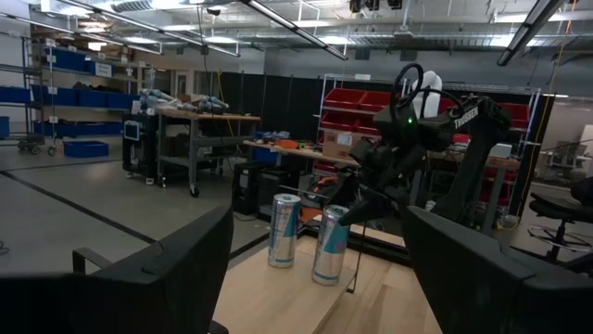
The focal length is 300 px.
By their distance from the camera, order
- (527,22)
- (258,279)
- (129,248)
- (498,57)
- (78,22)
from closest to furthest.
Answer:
1. (258,279)
2. (129,248)
3. (527,22)
4. (498,57)
5. (78,22)

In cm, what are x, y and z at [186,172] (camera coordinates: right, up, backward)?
(-155.1, -3.0, -416.0)

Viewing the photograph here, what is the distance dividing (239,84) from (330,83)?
57.27 inches

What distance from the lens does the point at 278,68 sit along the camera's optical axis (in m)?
5.13

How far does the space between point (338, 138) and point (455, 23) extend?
2836 millimetres

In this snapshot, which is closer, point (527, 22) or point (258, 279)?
point (258, 279)

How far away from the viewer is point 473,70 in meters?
4.71

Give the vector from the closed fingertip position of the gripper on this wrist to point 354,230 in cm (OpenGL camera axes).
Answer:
(15.7, -16.2, -78.8)

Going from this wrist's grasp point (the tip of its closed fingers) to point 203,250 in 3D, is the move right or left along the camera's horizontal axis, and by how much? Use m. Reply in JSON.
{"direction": "left", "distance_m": 0.033}

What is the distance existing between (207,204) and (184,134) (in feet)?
3.19

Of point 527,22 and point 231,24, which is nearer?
point 527,22

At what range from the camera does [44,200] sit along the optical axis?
2968 millimetres

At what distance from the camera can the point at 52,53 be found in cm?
434.8

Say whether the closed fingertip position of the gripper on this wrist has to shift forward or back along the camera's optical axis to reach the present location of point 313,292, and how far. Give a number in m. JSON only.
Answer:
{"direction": "forward", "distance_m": 0.404}

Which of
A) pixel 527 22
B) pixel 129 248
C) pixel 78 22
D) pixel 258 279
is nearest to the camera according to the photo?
pixel 258 279

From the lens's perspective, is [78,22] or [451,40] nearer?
[451,40]

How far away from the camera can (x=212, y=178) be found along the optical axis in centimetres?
438.5

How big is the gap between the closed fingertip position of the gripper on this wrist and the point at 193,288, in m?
0.05

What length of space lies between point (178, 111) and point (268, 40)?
2.25m

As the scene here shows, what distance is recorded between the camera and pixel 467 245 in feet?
0.26

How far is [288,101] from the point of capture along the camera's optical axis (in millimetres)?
4596

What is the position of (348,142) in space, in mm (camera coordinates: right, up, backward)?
(513, 279, -3055)

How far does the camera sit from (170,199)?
11.275 ft

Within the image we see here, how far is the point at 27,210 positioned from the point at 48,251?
973 mm

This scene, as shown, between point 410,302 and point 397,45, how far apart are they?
4990mm

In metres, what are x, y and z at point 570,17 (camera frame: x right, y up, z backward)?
(3.073, 1.724, -3.366)

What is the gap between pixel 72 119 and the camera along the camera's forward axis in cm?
472.1
